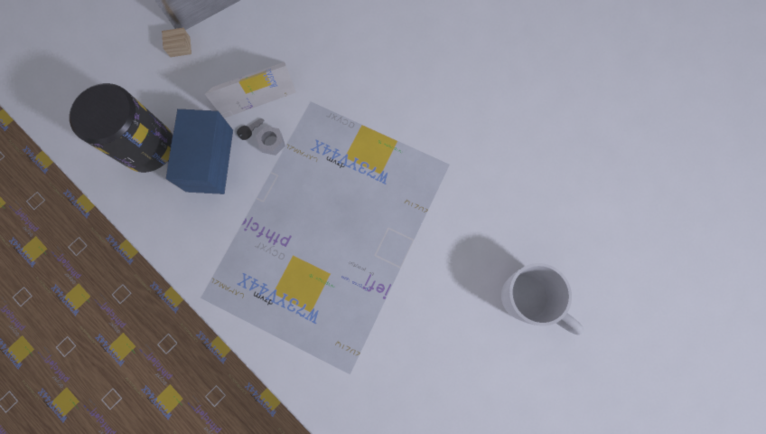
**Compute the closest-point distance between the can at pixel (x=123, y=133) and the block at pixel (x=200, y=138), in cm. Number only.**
2

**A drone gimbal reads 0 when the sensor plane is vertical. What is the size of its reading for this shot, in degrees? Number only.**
77

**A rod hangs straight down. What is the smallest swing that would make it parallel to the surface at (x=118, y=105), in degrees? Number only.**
90

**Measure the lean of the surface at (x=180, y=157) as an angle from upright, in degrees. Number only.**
90

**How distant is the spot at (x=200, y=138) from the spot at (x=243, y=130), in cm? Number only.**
7

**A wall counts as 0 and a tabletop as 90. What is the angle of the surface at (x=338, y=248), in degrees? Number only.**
90

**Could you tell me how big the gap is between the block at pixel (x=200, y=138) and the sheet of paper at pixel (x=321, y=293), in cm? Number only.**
4

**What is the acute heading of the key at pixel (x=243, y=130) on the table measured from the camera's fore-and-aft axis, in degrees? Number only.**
54

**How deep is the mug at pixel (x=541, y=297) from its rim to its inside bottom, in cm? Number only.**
6

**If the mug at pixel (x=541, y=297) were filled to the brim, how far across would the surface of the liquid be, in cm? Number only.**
6

